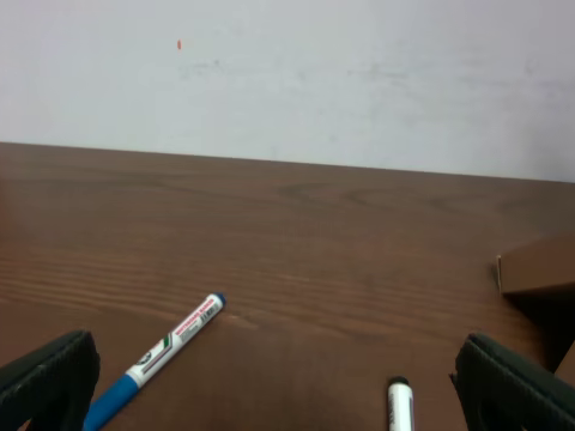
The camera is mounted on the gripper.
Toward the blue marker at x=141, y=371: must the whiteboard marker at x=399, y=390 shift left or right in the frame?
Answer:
Left.
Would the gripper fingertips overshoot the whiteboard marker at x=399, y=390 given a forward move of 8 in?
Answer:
Yes.
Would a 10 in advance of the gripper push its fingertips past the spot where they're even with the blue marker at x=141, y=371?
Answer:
Yes.
